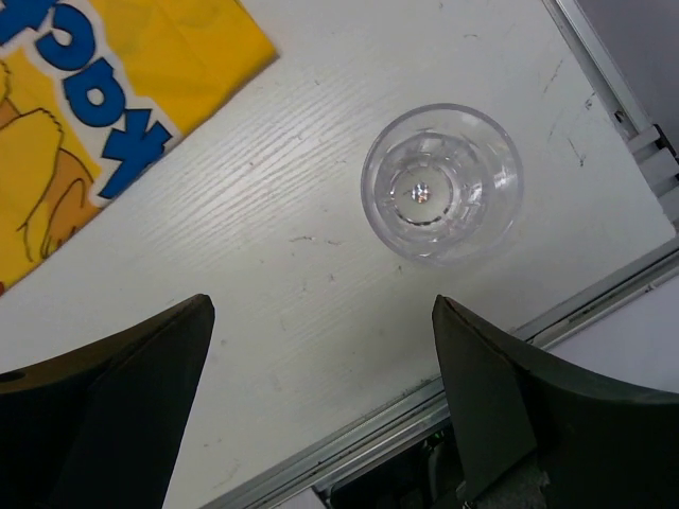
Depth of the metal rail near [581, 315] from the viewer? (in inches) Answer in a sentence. From the lens, the metal rail near [581, 315] is about 11.8 inches away.
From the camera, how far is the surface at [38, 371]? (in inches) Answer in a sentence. From the look of it, the surface at [38, 371] is 3.1 inches from the camera.
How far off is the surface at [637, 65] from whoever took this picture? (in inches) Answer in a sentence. The distance between the lens and the surface at [637, 65] is 11.2 inches.
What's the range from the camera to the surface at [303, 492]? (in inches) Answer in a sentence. The distance from the camera to the surface at [303, 492] is 13.0 inches.
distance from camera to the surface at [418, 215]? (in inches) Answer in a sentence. Looking through the camera, the surface at [418, 215] is about 11.9 inches away.
